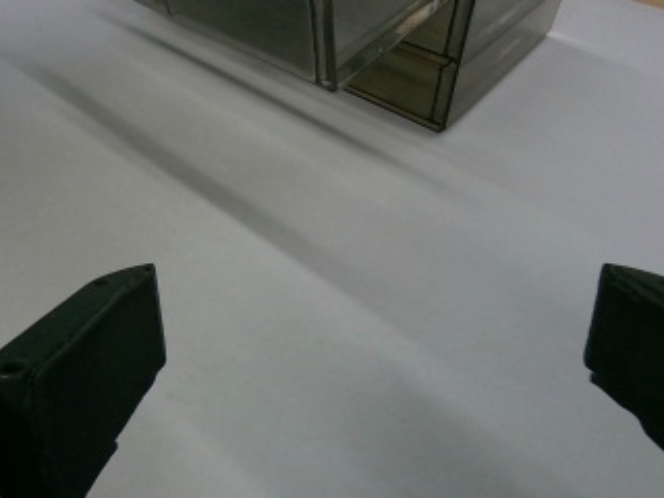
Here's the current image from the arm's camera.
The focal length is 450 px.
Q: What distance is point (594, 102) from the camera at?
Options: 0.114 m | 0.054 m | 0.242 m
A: 0.242 m
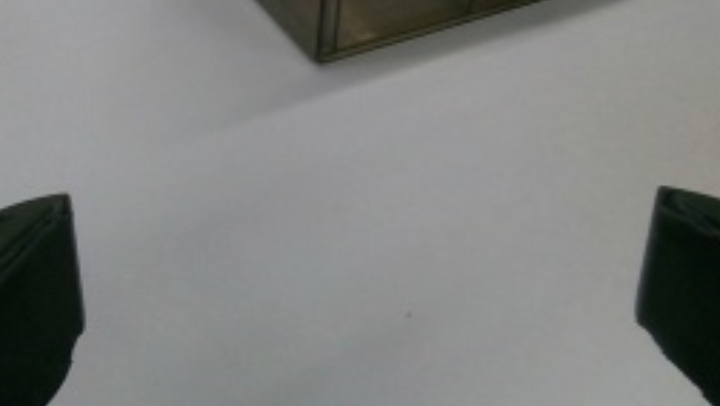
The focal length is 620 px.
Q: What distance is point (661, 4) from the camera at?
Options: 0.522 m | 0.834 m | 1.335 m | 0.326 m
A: 0.326 m
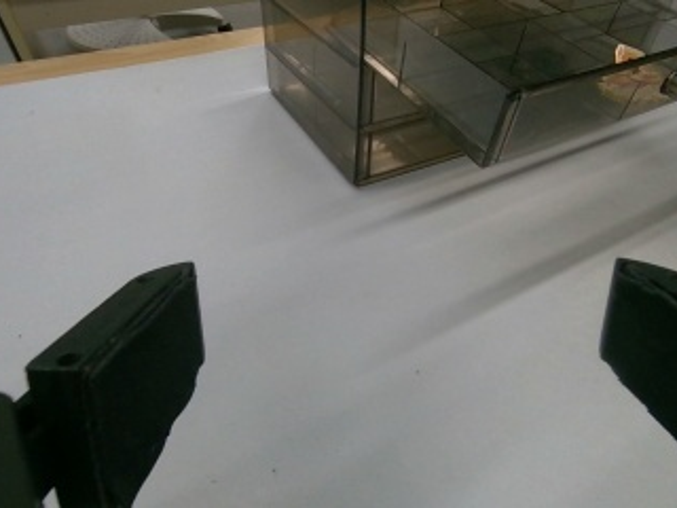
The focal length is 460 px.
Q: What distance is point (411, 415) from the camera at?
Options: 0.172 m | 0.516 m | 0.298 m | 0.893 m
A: 0.172 m
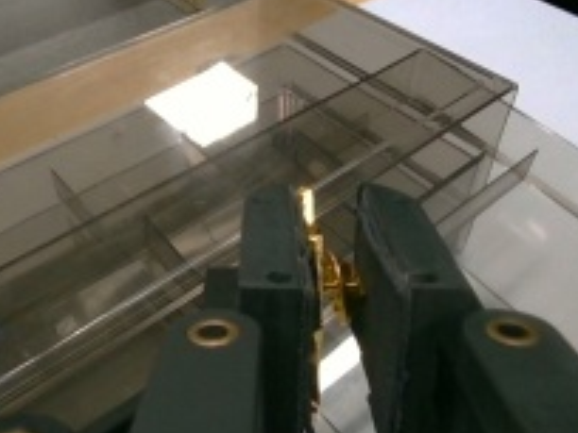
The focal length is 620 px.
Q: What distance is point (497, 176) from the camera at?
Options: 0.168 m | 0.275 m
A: 0.275 m
